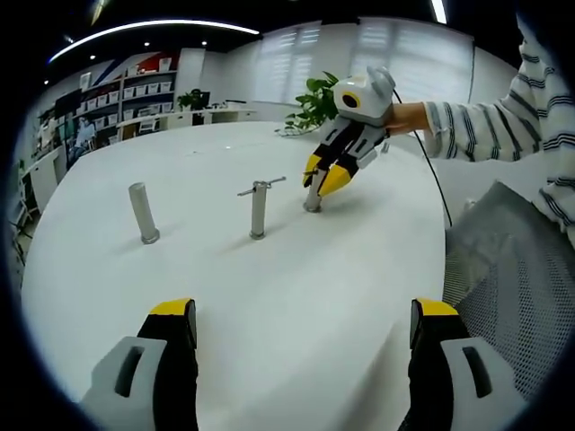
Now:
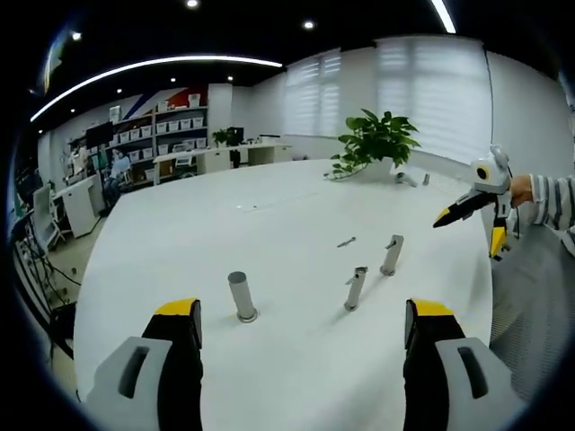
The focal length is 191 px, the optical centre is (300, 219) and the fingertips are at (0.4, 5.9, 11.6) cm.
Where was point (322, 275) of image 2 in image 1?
[237, 205]
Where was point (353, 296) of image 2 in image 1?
[257, 220]
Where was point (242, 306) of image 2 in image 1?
[144, 227]
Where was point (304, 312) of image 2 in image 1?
[206, 235]
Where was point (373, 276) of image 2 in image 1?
[294, 210]
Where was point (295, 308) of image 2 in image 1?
[198, 232]
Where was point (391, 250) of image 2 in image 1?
[312, 187]
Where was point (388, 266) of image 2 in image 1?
[311, 200]
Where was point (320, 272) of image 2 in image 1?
[236, 203]
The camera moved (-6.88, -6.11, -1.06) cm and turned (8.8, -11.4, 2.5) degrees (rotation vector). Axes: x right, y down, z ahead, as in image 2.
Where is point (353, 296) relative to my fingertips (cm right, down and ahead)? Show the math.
Match in image 1: (257, 220)
Lens distortion: too large to triangulate
Depth ≈ 20.8 cm
Right of the camera ≈ 6.3 cm
Down from the camera ≈ 9.2 cm
Offset = (right, down, depth) − fingertips = (6.3, 9.2, 20.8) − (0.4, 5.9, 11.6) = (5.9, 3.3, 9.2) cm
If I closed now, would that point be between the fingertips? no
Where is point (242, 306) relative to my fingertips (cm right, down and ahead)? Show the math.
Match in image 1: (144, 227)
Lens distortion: too large to triangulate
Depth ≈ 18.6 cm
Right of the camera ≈ -6.4 cm
Down from the camera ≈ 9.5 cm
Offset = (right, down, depth) − fingertips = (-6.4, 9.5, 18.6) − (0.4, 5.9, 11.6) = (-6.8, 3.6, 7.0) cm
If I closed now, would that point be between the fingertips? no
